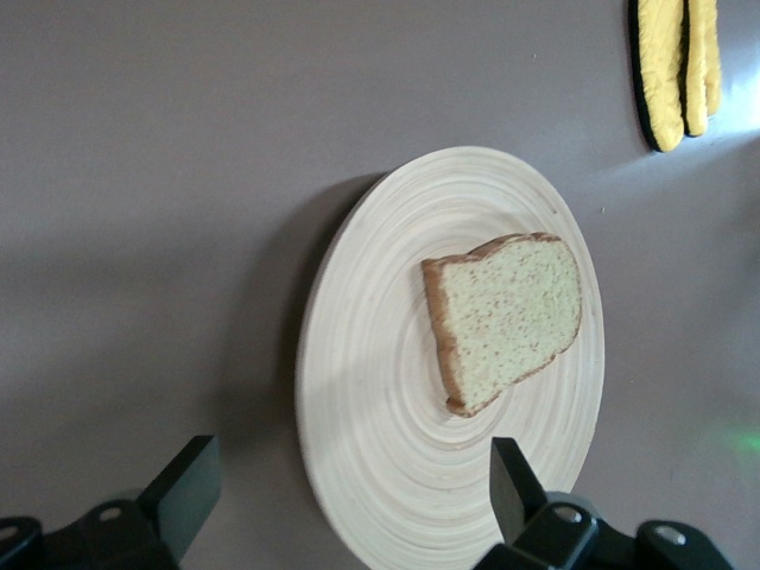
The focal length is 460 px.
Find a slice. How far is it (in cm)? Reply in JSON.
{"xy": [502, 299], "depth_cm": 34.3}
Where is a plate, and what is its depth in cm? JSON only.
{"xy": [397, 466], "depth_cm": 30.3}
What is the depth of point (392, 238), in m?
0.288
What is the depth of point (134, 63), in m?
0.228
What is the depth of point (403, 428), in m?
0.310
